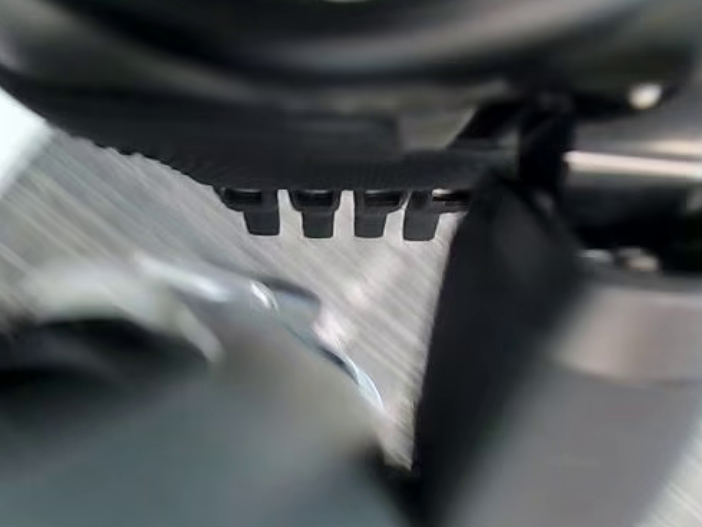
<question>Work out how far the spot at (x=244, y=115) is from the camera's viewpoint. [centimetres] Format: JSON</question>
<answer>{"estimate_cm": 4.9}</answer>
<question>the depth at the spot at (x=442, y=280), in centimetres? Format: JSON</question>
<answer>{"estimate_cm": 6.6}</answer>
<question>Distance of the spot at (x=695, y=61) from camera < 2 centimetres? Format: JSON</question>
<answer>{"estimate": false}</answer>
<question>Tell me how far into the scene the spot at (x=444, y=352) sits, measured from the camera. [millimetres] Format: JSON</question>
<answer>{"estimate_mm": 61}</answer>
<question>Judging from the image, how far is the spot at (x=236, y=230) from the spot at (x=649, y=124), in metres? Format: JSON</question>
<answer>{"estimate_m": 0.585}</answer>
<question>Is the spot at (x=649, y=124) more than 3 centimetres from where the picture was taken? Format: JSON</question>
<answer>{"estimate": true}</answer>
